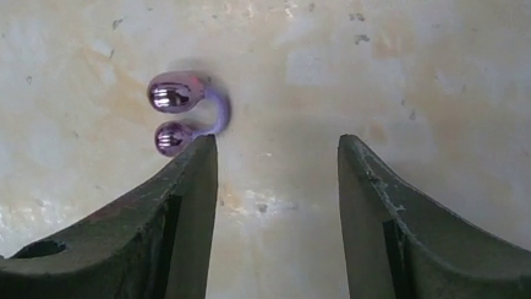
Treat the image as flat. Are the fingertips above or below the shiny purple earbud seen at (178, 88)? below
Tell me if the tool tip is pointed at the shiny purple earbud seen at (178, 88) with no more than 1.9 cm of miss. nope
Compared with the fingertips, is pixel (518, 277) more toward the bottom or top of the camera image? bottom
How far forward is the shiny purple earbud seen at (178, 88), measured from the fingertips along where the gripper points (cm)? about 2.9 cm
